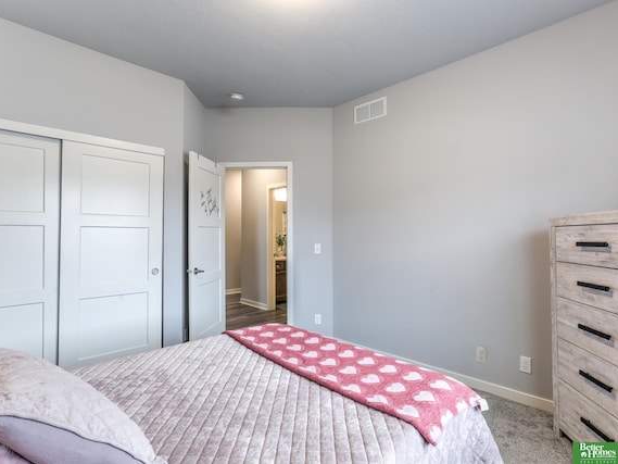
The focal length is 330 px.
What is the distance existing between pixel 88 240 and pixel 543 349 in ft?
11.2

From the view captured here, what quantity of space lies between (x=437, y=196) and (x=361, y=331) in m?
1.60

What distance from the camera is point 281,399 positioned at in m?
1.25

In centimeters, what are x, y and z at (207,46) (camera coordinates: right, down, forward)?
(-77, -141, 254)

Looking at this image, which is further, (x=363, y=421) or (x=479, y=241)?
(x=479, y=241)

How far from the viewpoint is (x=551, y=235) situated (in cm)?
203

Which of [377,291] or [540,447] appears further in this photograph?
[377,291]

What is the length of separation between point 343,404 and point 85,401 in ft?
2.63

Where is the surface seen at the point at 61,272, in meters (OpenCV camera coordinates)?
(-1.81, 0.29, 2.44)

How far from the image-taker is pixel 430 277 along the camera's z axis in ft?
9.64

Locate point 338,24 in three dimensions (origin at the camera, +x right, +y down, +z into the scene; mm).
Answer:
(201, -1416, 2280)

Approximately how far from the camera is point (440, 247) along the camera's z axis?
288 cm

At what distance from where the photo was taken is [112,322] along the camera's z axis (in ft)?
8.74

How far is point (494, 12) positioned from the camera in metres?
2.16

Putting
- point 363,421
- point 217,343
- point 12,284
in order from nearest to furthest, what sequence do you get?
point 363,421 → point 217,343 → point 12,284

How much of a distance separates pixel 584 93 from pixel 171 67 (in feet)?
10.2

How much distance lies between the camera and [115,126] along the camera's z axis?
275 cm

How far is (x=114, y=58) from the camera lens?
2.74 meters

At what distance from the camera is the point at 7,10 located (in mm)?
2160

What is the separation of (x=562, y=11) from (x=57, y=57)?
3519 mm

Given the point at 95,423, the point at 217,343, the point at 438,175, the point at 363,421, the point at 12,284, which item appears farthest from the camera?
the point at 438,175

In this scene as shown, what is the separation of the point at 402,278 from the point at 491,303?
2.58 feet

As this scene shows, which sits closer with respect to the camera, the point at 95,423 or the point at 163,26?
the point at 95,423
